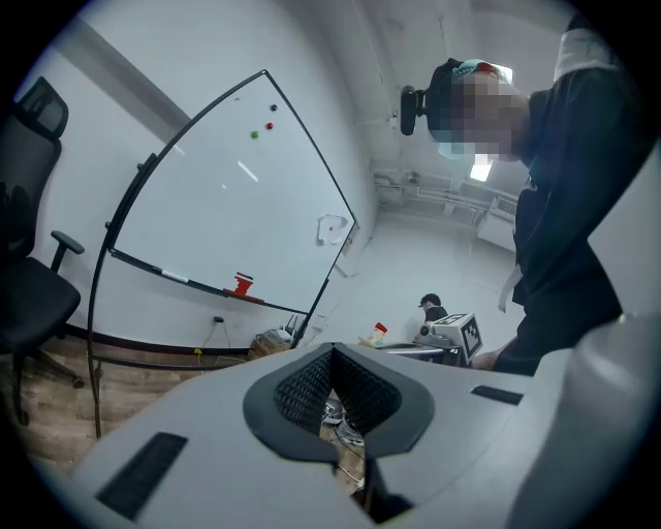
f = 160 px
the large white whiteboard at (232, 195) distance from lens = 52 cm
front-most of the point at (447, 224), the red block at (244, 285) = the red block at (244, 285)
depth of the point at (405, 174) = 202 cm
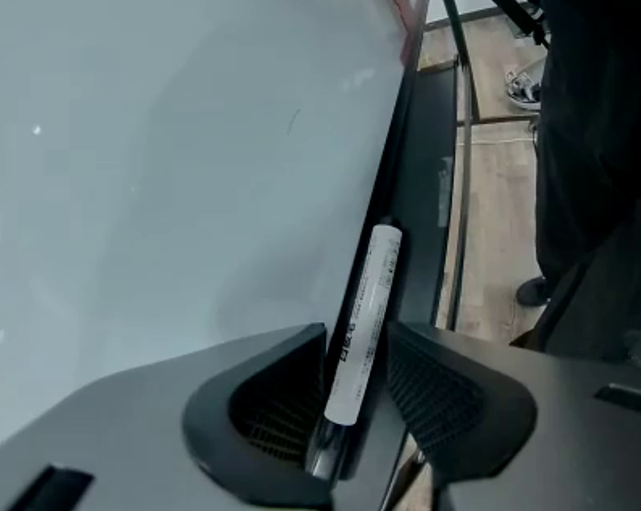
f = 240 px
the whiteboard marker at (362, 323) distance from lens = 12 cm
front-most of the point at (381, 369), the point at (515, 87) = the point at (381, 369)
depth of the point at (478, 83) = 93 cm
